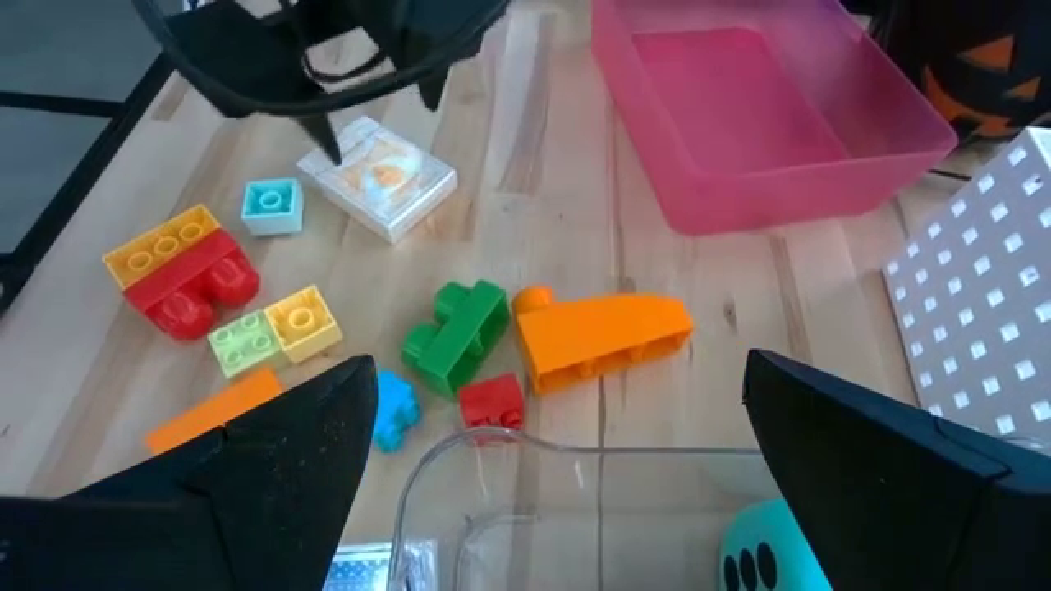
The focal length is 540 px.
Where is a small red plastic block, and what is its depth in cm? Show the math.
Pixel: (206, 278)
Endpoints: (173, 258), (214, 318)
Apparent size = sqrt((214 - 173)**2 + (318 - 258)**2) = 73 px
True size ~ 4.2 cm
Distance from the camera = focal length * true size / apparent size = 540 * 4.2 / 73 = 31.1 cm
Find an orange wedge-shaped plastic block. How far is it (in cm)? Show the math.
Pixel: (588, 337)
Endpoints: (522, 345), (672, 298)
Apparent size = sqrt((672 - 522)**2 + (345 - 298)**2) = 157 px
True size ~ 9.3 cm
Distance from the camera = focal length * true size / apparent size = 540 * 9.3 / 157 = 32.0 cm
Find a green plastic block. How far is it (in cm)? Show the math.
Pixel: (447, 347)
Endpoints: (423, 380), (490, 284)
Apparent size = sqrt((490 - 423)**2 + (380 - 284)**2) = 117 px
True size ~ 6.6 cm
Distance from the camera = focal length * true size / apparent size = 540 * 6.6 / 117 = 30.5 cm
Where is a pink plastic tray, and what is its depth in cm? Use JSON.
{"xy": [785, 130], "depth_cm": 43.7}
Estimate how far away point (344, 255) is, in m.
0.35
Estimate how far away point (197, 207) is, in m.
0.34
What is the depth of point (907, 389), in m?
0.32
